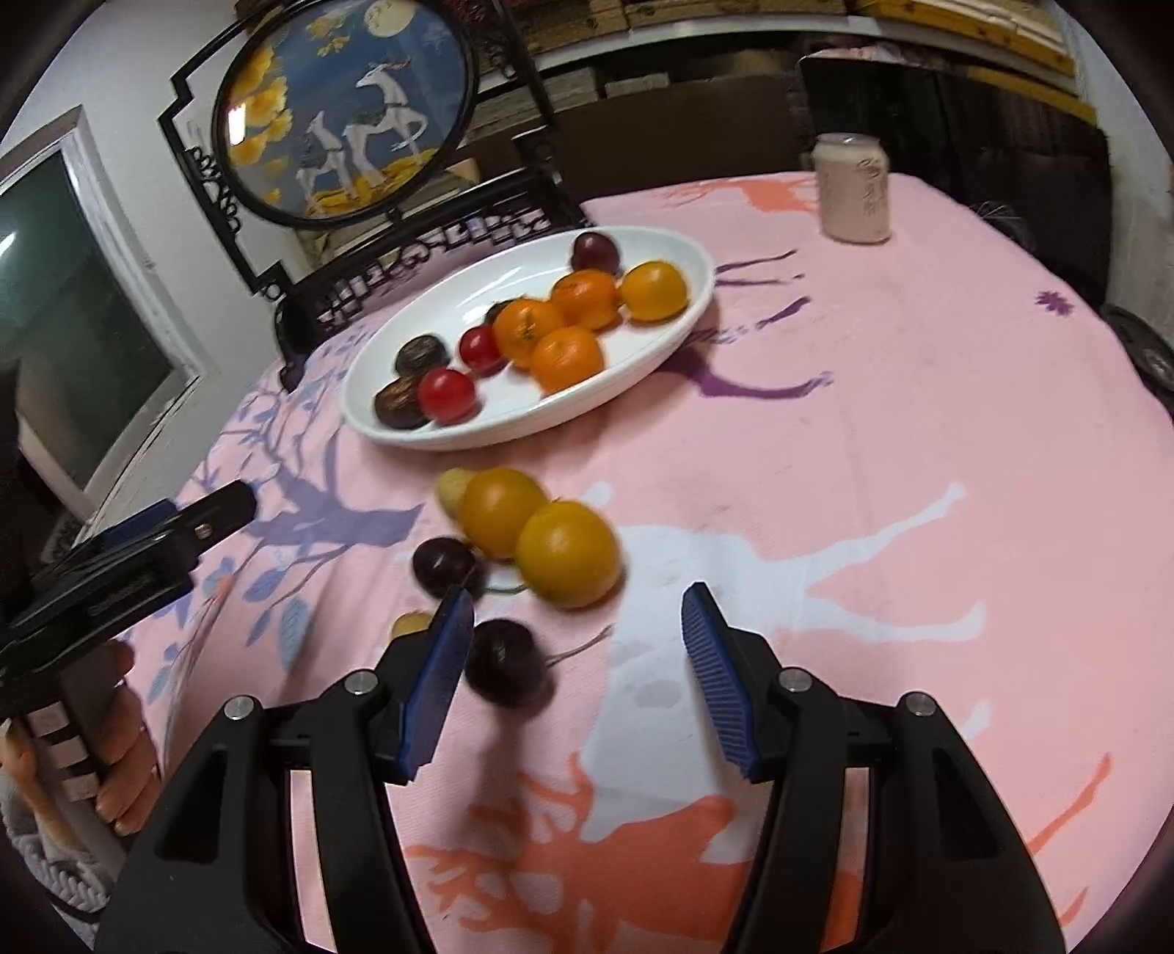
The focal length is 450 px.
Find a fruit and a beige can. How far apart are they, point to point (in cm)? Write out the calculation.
Fruit: pixel (503, 498), depth ~ 16.6 cm
Beige can: pixel (850, 164), depth ~ 23.4 cm
Difference across the image ~ 33.9 cm
Depth difference = 23.4 - 16.6 = 6.8 cm
Straight-line distance = sqrt(difference across the image**2 + depth difference**2) = sqrt(33.9**2 + 6.8**2) = 34.6 cm
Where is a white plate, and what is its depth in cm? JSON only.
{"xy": [523, 419], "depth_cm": 19.0}
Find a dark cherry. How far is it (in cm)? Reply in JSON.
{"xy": [507, 667], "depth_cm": 12.9}
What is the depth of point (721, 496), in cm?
17.2
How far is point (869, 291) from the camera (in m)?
0.231
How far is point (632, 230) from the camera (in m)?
0.315
